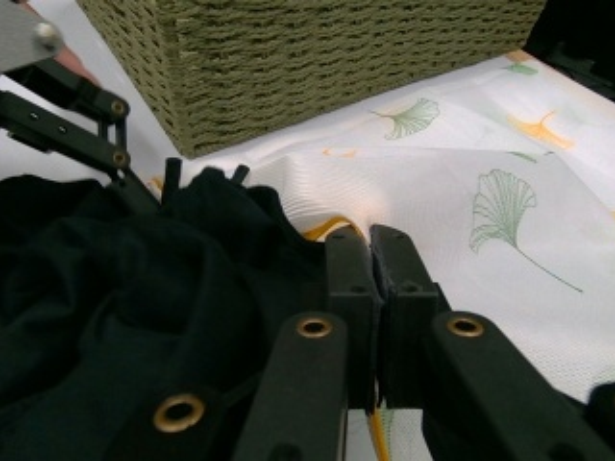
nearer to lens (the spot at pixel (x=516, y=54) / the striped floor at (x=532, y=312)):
not found
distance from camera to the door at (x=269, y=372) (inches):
door not found
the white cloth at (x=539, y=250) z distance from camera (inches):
10
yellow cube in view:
false
